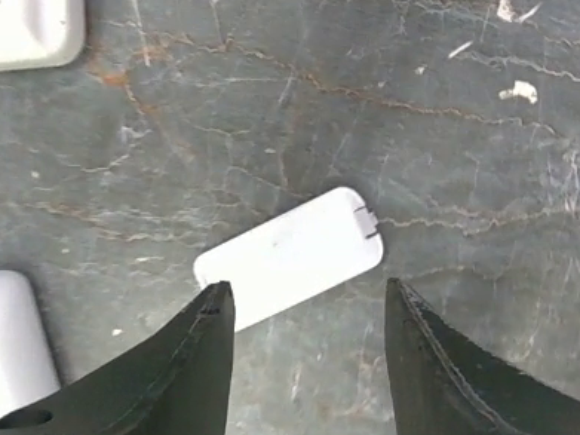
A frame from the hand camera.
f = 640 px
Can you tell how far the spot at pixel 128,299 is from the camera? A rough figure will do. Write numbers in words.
Twenty-two centimetres.
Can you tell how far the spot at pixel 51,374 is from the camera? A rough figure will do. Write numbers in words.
Twenty-three centimetres.
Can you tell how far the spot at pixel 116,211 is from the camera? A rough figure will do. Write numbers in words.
Twenty-two centimetres.
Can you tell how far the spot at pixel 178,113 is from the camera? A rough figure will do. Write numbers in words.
Twenty-two centimetres.
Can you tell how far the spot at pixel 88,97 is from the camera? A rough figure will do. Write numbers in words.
Twenty-three centimetres.
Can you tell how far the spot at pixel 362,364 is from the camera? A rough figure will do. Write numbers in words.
Twenty centimetres.
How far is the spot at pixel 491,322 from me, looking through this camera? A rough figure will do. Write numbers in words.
Nineteen centimetres.
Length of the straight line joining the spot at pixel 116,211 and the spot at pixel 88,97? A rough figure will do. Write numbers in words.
Four centimetres.
